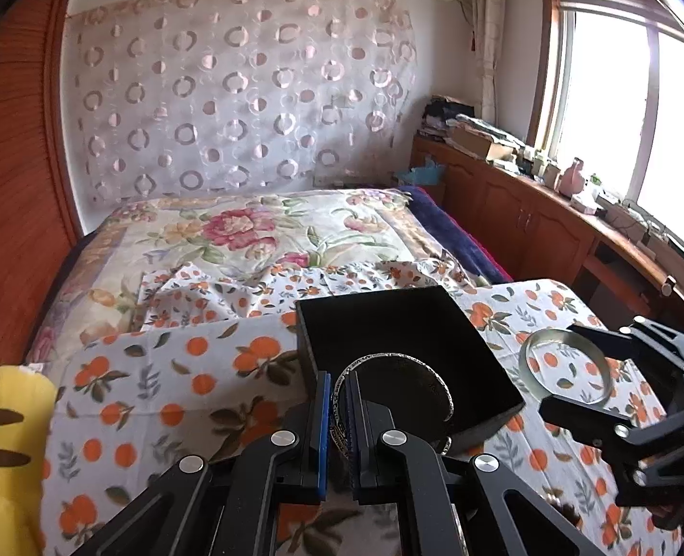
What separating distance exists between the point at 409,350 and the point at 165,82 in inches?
77.65

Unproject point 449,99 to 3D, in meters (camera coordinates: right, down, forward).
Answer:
(0.752, -1.278, 1.721)

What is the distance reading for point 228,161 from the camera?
172.7cm

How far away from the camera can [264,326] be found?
0.876 feet

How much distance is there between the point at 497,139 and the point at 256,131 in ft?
4.749

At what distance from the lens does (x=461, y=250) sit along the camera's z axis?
3.312 ft

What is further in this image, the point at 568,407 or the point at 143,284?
the point at 143,284

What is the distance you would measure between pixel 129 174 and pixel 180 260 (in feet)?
4.231

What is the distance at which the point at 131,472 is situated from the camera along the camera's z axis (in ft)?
0.441

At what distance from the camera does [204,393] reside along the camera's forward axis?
0.660 ft

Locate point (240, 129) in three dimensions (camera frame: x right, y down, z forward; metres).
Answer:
(-0.630, -0.956, 1.635)

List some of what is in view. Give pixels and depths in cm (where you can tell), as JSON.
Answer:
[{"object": "pale green jade bangle", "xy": [598, 364]}, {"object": "open black box", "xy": [415, 330], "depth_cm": 25.0}, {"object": "floral bedspread", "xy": [251, 234], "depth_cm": 95.5}, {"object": "silver bangle", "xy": [400, 364]}]

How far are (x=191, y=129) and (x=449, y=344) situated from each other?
191.4 cm

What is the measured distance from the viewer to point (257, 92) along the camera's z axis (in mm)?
1528

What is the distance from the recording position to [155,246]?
842 mm

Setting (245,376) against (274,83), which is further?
(274,83)

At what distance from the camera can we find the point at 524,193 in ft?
4.119

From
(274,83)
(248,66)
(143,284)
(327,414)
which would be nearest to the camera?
(327,414)
